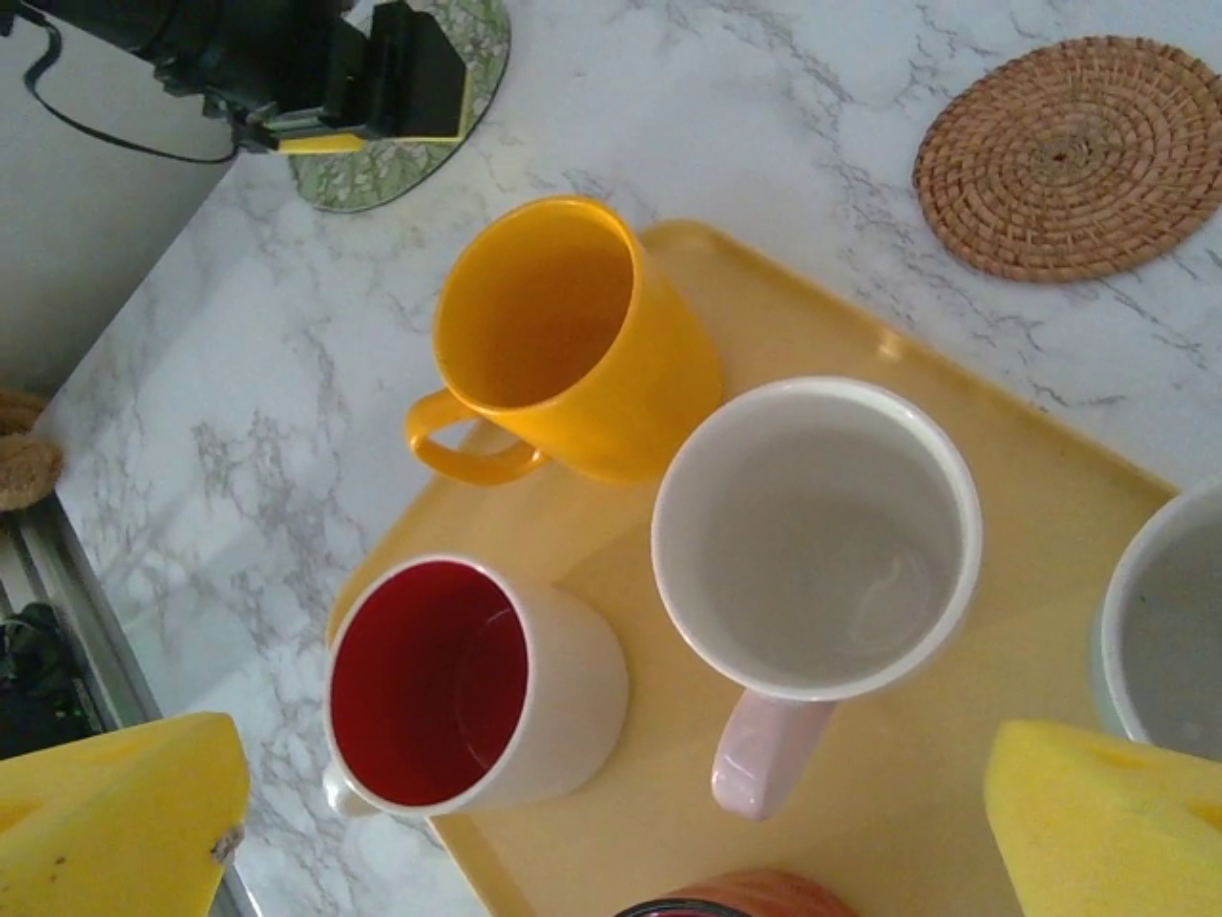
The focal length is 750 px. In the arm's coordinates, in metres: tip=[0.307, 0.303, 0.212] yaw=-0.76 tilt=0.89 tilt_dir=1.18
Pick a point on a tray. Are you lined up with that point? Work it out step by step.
Tray: at (1012, 631)
Spot straight below the gripper: (802, 761)
Error right in the image ≈ 0.058 m
Error up in the image ≈ 0.040 m
Image right, in the arm's axes = (cos(yaw), sin(yaw)) = (cos(-0.76), sin(-0.76)) = (0.725, -0.689)
Image up, in the arm's axes = (-sin(yaw), cos(yaw)) = (0.689, 0.725)
Move = error right × image right + error up × image up = 0.058 × (0.725, -0.689) + 0.040 × (0.689, 0.725) = (0.070, -0.011) m
Goal = tip + move = (0.307, 0.303) + (0.070, -0.011) = (0.377, 0.292) m
Length of the move = √(0.070² + (-0.011)²) = 0.071 m
Lined up (within 0.02 m)? 0.071 ≥ 0.02, so no
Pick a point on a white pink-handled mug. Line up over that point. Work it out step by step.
White pink-handled mug: at (816, 537)
Spot straight below the gripper: (802, 761)
Error right in the image ≈ -0.001 m
Error up in the image ≈ 0.076 m
Image right, in the arm's axes = (cos(yaw), sin(yaw)) = (cos(-0.76), sin(-0.76)) = (0.725, -0.689)
Image up, in the arm's axes = (-sin(yaw), cos(yaw)) = (0.689, 0.725)
Move = error right × image right + error up × image up = -0.001 × (0.725, -0.689) + 0.076 × (0.689, 0.725) = (0.052, 0.056) m
Goal = tip + move = (0.307, 0.303) + (0.052, 0.056) = (0.359, 0.359) m
Length of the move = √(0.052² + 0.056²) = 0.076 m
Lined up to begin with (within 0.02 m)? 0.076 ≥ 0.02, so no
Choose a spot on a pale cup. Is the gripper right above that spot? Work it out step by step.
Pale cup: at (1171, 631)
Spot straight below the gripper: (802, 761)
Error right in the image ≈ 0.101 m
Error up in the image ≈ 0.036 m
Image right, in the arm's axes = (cos(yaw), sin(yaw)) = (cos(-0.76), sin(-0.76)) = (0.725, -0.689)
Image up, in the arm's axes = (-sin(yaw), cos(yaw)) = (0.689, 0.725)
Move = error right × image right + error up × image up = 0.101 × (0.725, -0.689) + 0.036 × (0.689, 0.725) = (0.098, -0.043) m
Goal = tip + move = (0.307, 0.303) + (0.098, -0.043) = (0.405, 0.260) m
Length of the move = √(0.098² + (-0.043)²) = 0.107 m
Lined up (within 0.02 m)? 0.107 ≥ 0.02, so no
